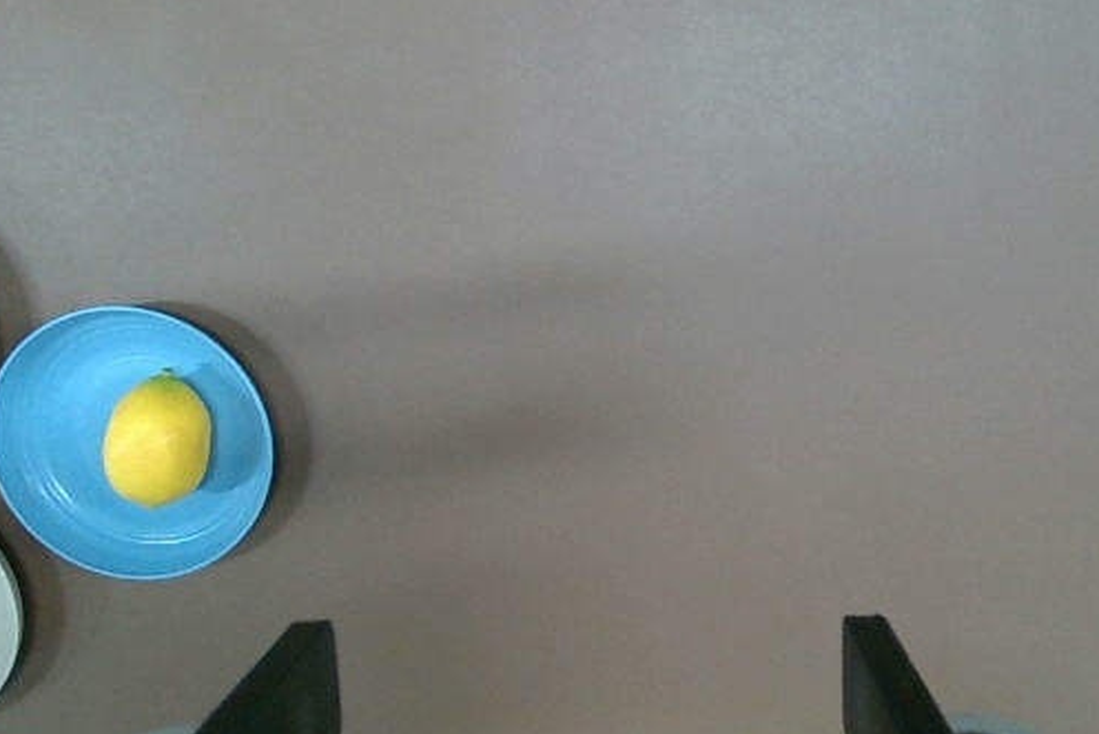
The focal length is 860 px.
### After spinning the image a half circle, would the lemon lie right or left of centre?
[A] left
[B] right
[B]

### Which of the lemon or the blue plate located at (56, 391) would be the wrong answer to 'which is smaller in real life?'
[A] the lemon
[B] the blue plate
[B]

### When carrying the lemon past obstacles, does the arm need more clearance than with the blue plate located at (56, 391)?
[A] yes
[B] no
[B]

